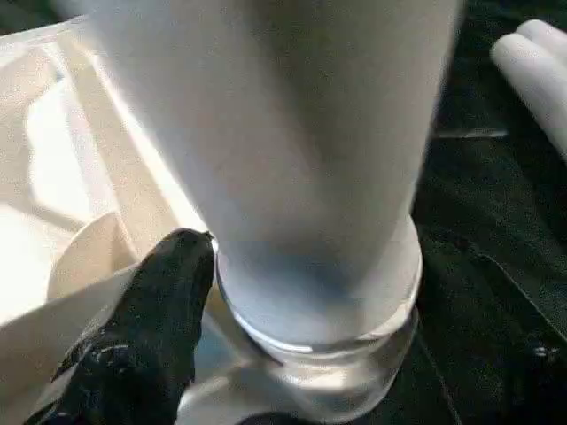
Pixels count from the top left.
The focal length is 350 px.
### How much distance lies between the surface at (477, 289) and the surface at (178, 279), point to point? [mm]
60 millimetres.

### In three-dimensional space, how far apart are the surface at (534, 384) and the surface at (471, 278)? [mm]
21 millimetres.

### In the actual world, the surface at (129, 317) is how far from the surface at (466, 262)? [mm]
68 millimetres.

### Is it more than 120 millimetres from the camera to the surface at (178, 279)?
No.

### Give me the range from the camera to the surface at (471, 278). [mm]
71 millimetres.

